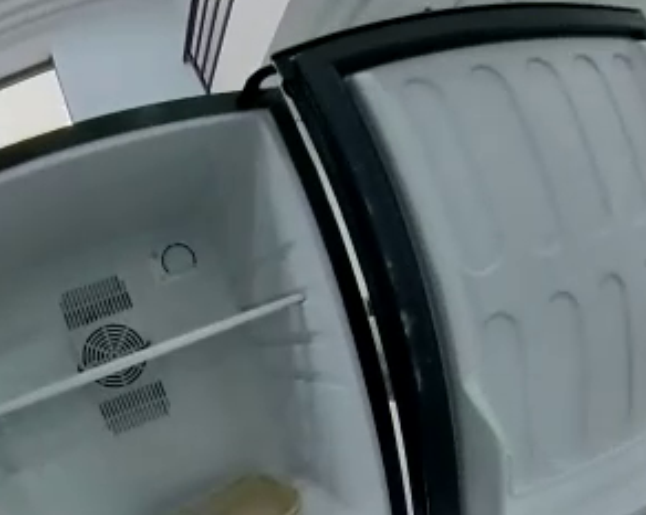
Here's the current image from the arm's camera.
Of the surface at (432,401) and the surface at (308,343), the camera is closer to the surface at (432,401).
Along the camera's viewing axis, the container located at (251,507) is 28.9 cm out.
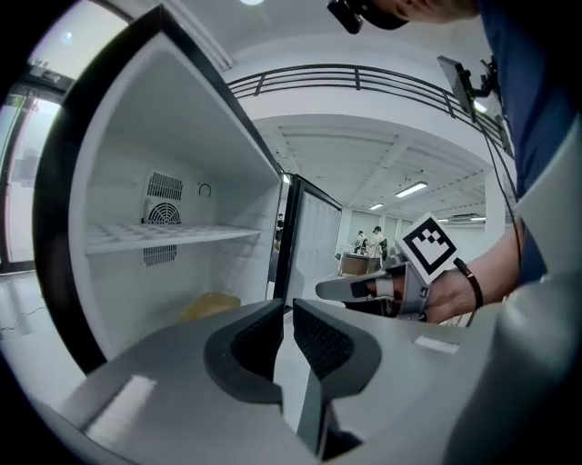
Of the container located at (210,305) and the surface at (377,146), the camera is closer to the container located at (210,305).
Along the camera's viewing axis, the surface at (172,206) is 25.5 cm out.
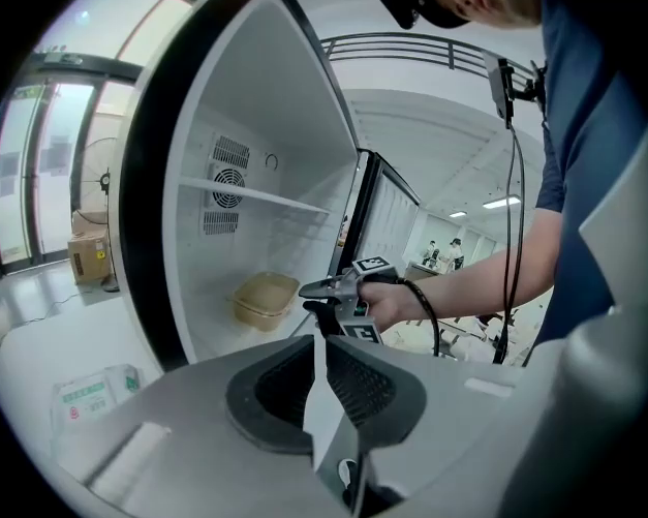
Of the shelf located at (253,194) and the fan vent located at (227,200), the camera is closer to the shelf.
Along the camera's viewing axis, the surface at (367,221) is 39.9 cm out.
